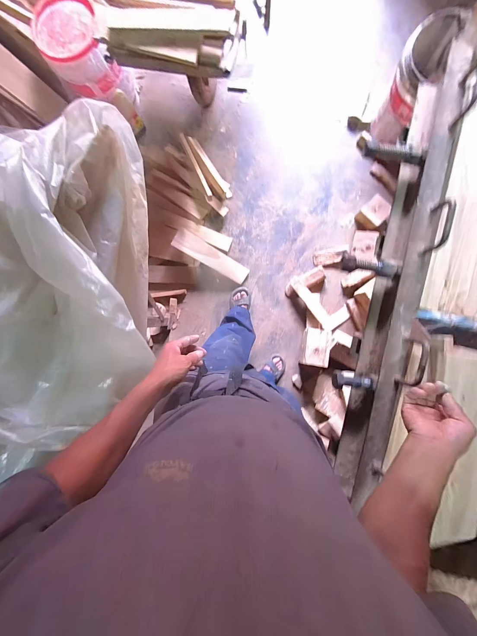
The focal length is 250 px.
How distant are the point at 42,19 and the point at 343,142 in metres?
1.467

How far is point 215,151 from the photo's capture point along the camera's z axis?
142.8cm

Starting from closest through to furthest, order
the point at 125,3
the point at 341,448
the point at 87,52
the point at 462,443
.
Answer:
the point at 462,443 → the point at 341,448 → the point at 125,3 → the point at 87,52

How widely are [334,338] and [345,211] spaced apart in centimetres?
70.5

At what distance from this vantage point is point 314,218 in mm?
1359

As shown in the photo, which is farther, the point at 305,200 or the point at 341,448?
the point at 305,200

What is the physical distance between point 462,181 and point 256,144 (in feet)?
3.489

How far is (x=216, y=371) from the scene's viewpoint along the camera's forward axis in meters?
0.607

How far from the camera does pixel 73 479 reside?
31.5 centimetres

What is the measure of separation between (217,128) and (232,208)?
469 mm

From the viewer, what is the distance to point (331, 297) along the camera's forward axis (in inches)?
54.17

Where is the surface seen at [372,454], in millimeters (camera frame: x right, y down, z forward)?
(326, 334, 603)

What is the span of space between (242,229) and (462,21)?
3.735 ft

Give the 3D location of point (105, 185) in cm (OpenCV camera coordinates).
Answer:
(-33.8, -33.8, 62.9)

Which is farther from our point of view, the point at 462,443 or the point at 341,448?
the point at 341,448

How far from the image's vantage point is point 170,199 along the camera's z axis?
135.2 cm

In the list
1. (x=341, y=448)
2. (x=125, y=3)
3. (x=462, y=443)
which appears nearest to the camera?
(x=462, y=443)

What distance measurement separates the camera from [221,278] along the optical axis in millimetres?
1376

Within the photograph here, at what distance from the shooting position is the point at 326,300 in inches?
54.12

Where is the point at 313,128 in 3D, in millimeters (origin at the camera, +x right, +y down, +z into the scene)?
(410, -1044, 1359)

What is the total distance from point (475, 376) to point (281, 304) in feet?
2.905

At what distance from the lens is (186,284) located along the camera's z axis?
1405 mm
